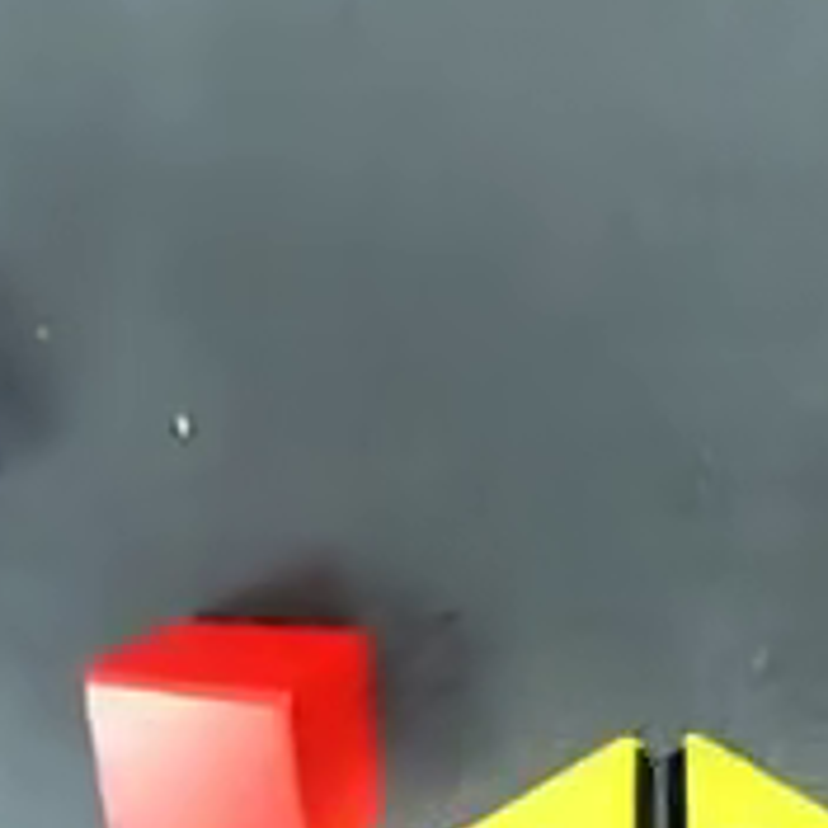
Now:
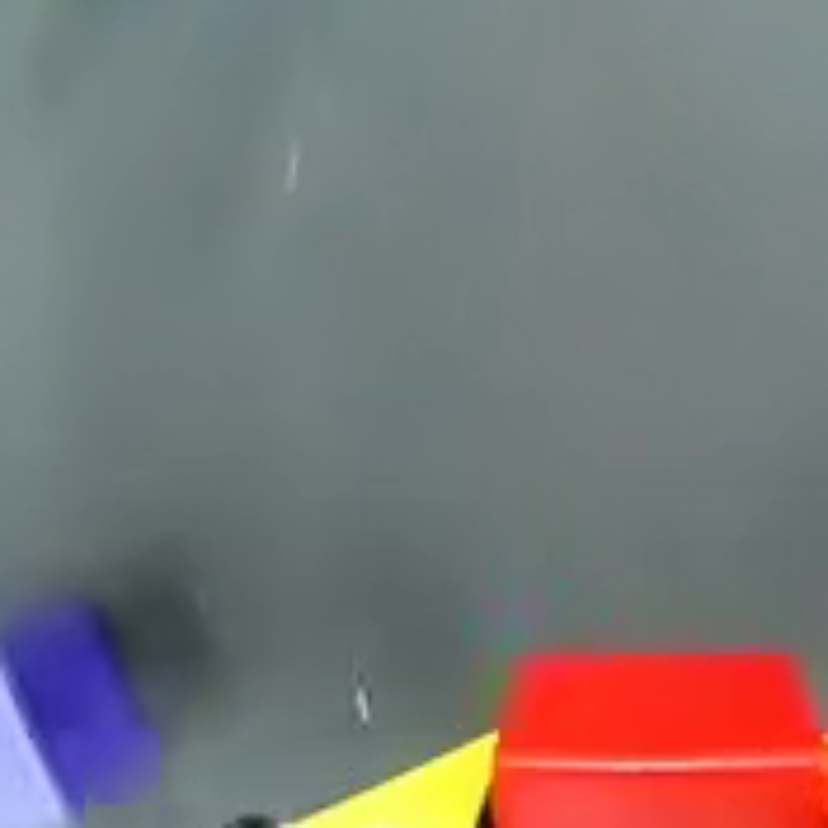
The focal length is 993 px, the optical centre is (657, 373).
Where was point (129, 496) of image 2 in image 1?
out of view
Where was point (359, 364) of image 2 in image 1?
[223, 69]
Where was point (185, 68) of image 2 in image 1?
out of view
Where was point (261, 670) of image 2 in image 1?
[86, 395]
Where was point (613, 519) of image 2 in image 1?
[457, 233]
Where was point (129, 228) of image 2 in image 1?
out of view
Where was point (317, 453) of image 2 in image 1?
[169, 160]
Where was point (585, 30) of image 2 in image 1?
out of view
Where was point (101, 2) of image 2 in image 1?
out of view
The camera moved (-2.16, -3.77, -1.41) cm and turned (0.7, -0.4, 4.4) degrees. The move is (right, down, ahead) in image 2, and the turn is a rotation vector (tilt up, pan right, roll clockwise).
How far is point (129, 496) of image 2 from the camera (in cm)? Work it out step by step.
Match in image 1: out of view, so can't triangulate
Depth by eye ~ 15.2 cm
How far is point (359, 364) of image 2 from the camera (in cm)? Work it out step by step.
Match in image 1: (223, 69)
Lens distortion: too large to triangulate
Depth by eye ~ 14.9 cm
